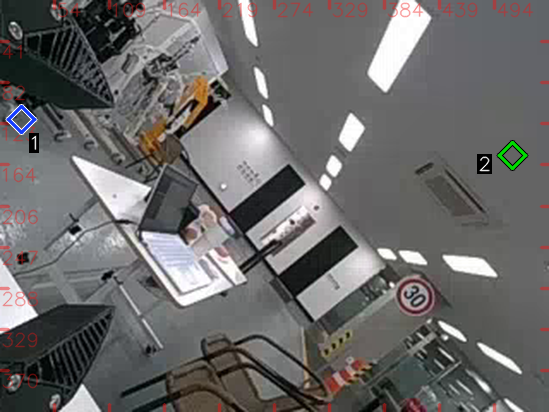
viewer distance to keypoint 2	2.95 meters
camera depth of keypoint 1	2.89 meters
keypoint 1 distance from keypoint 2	3.89 meters
